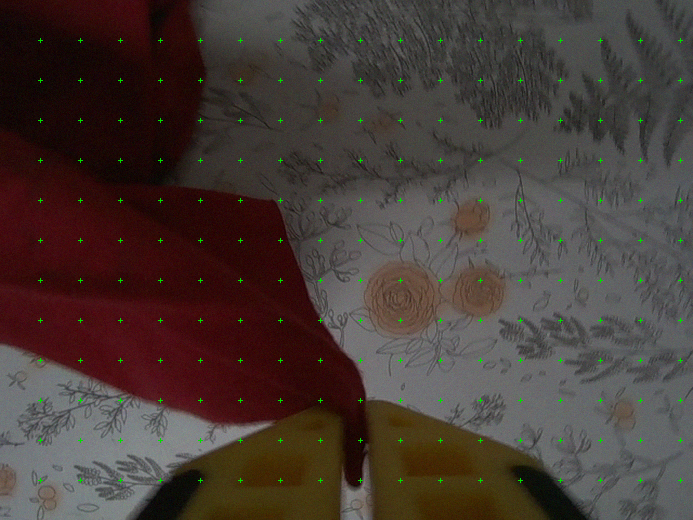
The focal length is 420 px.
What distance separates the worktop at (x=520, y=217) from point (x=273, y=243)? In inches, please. 5.1 inches
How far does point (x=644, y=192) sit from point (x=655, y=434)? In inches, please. 5.2 inches
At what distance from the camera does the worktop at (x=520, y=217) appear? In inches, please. 8.7 inches
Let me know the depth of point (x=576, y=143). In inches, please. 8.7 inches
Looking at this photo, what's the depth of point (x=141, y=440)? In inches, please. 8.8 inches
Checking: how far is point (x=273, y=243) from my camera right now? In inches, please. 8.4 inches
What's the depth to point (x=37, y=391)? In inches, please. 8.7 inches
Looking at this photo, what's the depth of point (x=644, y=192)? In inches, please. 8.8 inches
